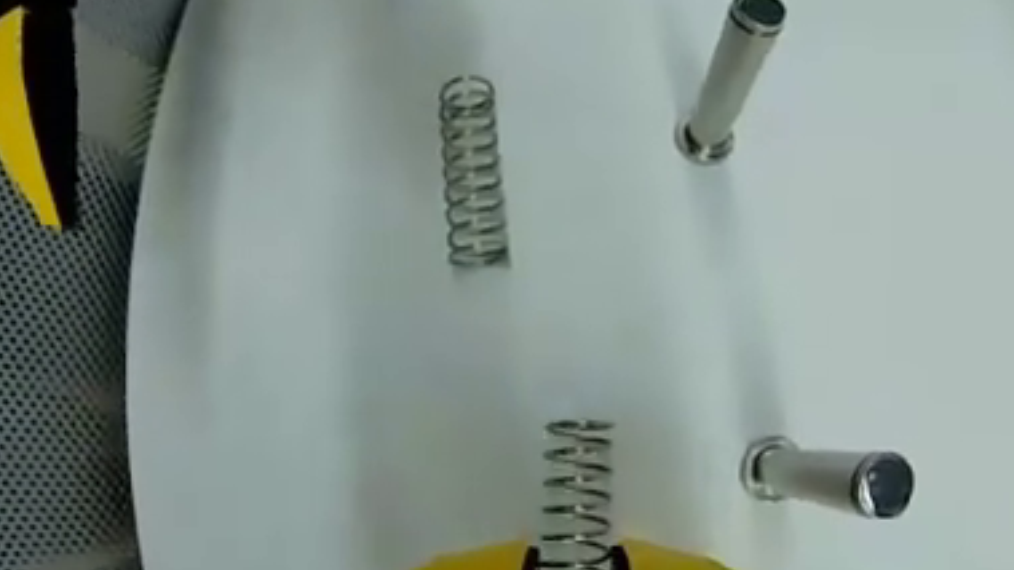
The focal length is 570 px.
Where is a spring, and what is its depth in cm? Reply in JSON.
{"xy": [579, 485], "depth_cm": 13.5}
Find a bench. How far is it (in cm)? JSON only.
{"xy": [988, 151], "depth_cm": 15.6}
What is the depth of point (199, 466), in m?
0.137
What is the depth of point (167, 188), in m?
0.158
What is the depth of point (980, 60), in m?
0.166
